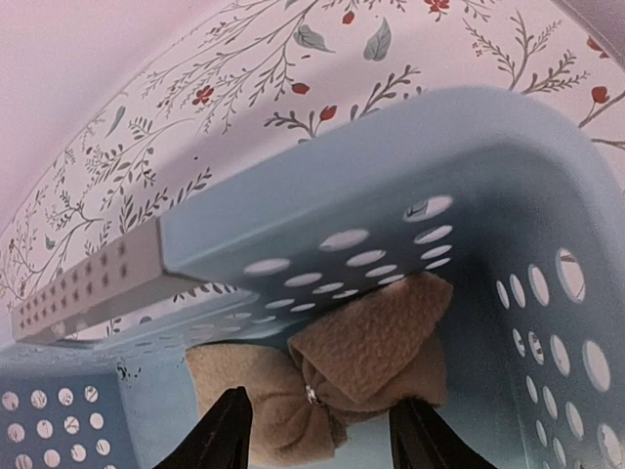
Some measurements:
**Question:** Distance from point (480, 309) to point (535, 434)? Report lengths in mm.
**Answer:** 49

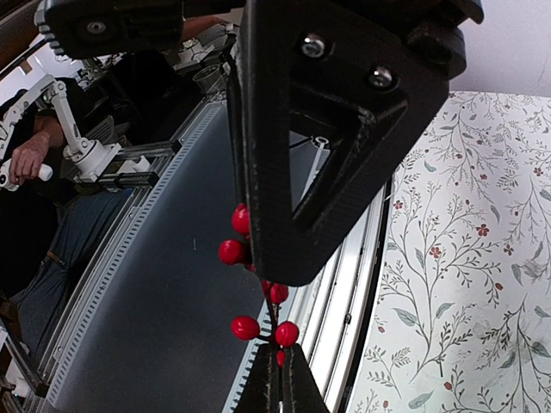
**Question:** Distance from point (368, 171) to point (412, 88)? Report lengths in mm.
**Answer:** 28

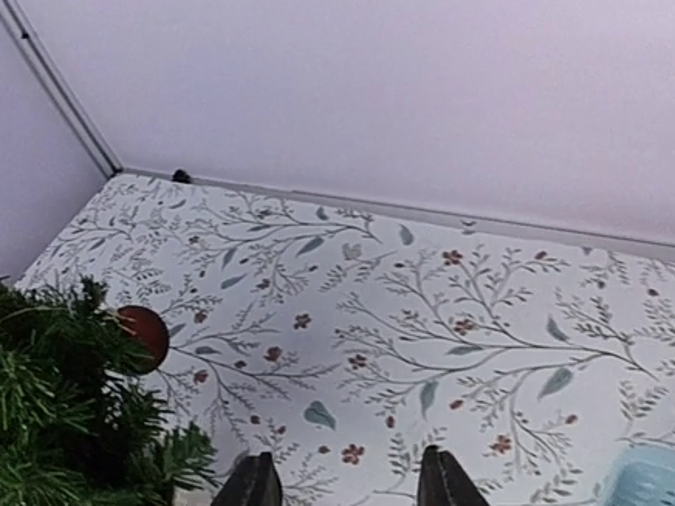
**Question:** Distance from point (367, 415) to point (466, 276)? Report lengths in mm.
**Answer:** 147

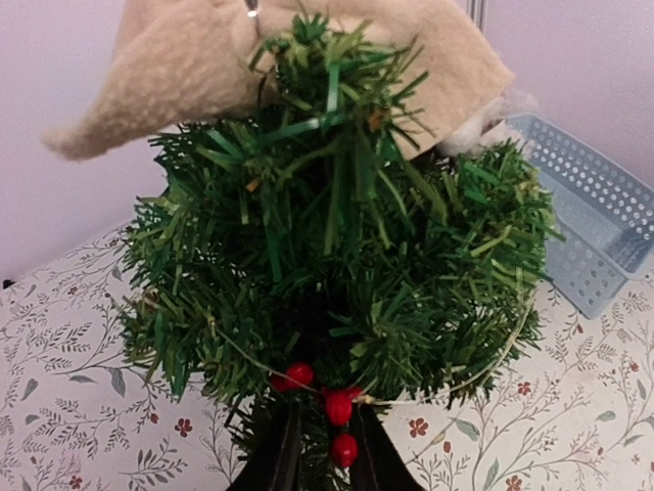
**Question:** Distance from point (199, 456) to point (538, 135)? Report lengths in mm.
**Answer:** 607

